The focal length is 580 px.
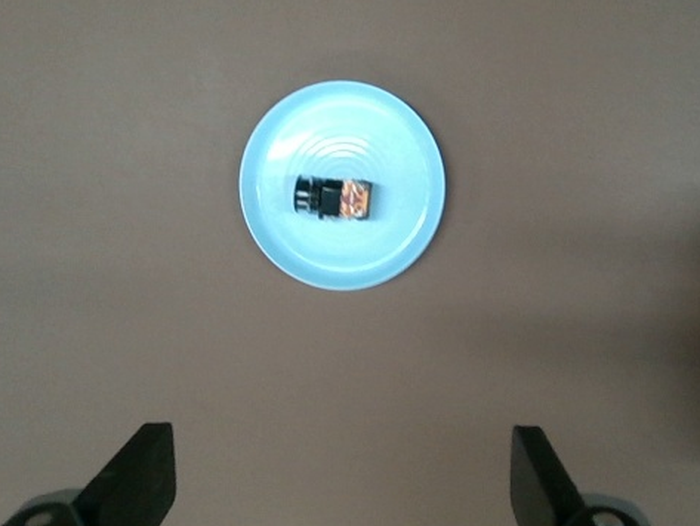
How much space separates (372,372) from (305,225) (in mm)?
153

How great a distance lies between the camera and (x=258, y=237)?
0.529 meters

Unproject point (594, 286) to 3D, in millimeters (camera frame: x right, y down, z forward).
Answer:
(221, 21, 508)

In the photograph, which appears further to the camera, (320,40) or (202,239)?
(202,239)

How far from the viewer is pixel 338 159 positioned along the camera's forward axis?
52.2cm

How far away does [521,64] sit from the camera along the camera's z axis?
0.490 m

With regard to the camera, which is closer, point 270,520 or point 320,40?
point 320,40

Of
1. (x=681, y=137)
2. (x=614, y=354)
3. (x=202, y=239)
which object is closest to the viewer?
(x=681, y=137)

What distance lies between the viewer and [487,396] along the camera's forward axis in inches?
21.15

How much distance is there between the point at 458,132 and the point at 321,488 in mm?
367

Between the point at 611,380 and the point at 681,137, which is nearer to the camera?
the point at 681,137

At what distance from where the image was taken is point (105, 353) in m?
0.589

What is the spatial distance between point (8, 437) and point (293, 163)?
0.419 m

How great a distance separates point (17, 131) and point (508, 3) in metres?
0.481

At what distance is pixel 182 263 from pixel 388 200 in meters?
0.209

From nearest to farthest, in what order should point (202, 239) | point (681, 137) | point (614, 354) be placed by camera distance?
1. point (681, 137)
2. point (614, 354)
3. point (202, 239)

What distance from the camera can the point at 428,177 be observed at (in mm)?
508

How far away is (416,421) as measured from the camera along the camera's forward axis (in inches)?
21.70

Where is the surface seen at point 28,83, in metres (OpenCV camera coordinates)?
(-0.310, -0.173, 0.559)

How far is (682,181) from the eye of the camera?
48.3 centimetres

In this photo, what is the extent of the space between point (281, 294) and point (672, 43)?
16.26 inches

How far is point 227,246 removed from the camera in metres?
0.554

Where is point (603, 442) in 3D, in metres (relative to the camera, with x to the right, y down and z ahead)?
(0.236, 0.167, 0.527)
